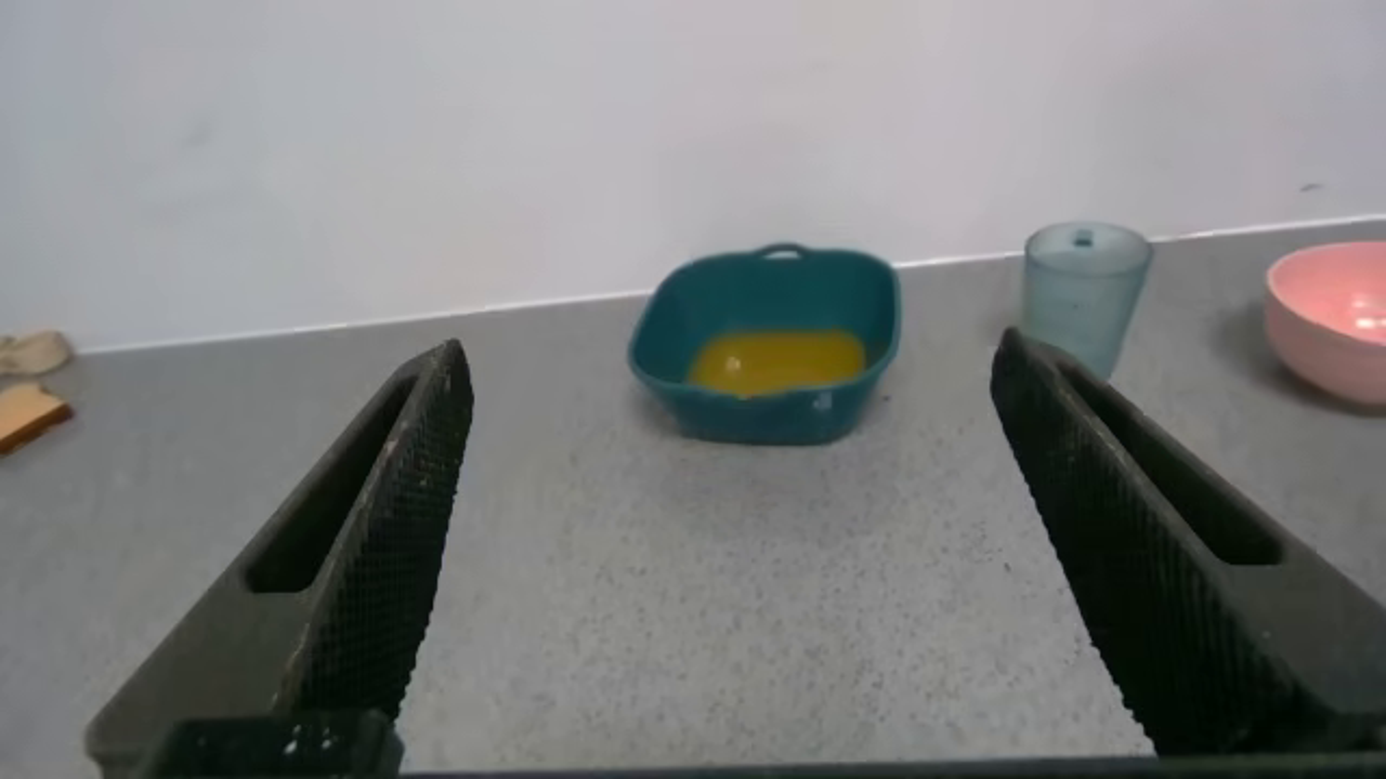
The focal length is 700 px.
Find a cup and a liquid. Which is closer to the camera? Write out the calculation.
Cup: at (1086, 293), depth ≈ 49.9 cm
Liquid: at (774, 358), depth ≈ 65.4 cm
Compare the depths: 49.9 < 65.4
Answer: cup
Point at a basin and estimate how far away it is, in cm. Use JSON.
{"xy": [661, 358], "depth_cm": 61.0}
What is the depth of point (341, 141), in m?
0.75
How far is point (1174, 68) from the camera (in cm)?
61.6
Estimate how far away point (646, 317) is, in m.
0.60
